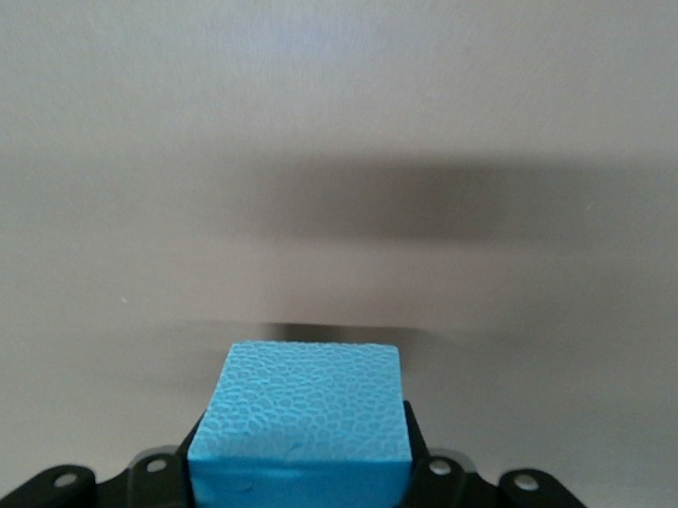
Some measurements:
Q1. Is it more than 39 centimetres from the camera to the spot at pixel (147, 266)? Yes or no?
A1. No

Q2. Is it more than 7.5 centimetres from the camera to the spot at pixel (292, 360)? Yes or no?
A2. Yes

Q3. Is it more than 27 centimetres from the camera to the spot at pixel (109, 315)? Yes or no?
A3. No

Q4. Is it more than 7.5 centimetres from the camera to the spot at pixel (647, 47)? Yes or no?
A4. Yes

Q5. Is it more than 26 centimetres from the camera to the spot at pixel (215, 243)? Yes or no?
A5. No

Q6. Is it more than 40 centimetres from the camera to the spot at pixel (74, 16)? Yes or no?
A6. No

